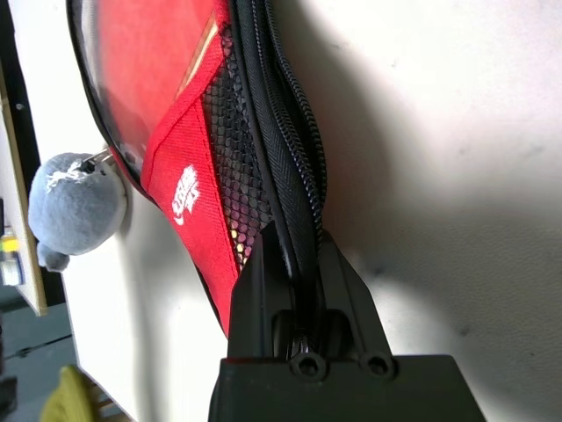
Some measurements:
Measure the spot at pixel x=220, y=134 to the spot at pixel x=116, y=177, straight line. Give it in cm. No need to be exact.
19

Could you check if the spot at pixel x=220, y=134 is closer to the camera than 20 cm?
yes

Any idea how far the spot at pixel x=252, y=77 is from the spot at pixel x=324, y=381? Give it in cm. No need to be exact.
9

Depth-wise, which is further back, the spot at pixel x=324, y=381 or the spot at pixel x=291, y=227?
spot at pixel x=291, y=227

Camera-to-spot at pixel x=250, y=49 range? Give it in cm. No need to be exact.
11

